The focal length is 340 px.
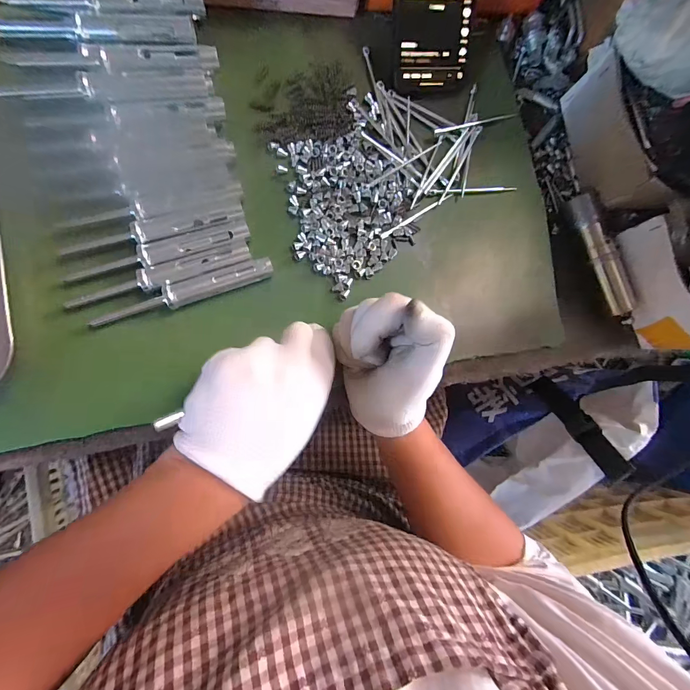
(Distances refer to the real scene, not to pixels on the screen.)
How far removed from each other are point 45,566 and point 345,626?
0.586ft

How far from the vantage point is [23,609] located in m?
0.193

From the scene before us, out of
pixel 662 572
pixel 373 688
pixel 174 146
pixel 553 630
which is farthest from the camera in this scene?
pixel 662 572

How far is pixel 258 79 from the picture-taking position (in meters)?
0.313

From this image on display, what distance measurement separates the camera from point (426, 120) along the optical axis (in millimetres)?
333

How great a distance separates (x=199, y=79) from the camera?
0.274 metres

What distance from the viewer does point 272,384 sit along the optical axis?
0.686ft

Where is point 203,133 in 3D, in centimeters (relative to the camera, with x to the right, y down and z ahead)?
(-11.6, -17.3, 28.1)

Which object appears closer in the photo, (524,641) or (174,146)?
(524,641)

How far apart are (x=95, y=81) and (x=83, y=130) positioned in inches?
1.44

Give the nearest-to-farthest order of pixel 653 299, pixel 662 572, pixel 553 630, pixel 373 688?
pixel 373 688
pixel 553 630
pixel 653 299
pixel 662 572

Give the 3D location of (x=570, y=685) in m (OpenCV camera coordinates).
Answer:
(0.109, 0.164, 0.165)

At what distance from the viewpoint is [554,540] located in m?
0.536

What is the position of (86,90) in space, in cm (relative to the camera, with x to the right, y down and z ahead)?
(-19.3, -19.0, 25.6)

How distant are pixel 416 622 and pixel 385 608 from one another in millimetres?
17

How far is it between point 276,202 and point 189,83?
0.107m

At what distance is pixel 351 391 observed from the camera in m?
0.279

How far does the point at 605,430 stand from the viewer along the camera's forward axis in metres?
0.477

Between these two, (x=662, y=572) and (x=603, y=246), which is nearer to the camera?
(x=603, y=246)

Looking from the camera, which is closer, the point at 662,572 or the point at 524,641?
the point at 524,641

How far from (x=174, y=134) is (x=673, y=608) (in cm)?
89.6

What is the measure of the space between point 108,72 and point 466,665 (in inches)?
17.32

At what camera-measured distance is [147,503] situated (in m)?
0.210
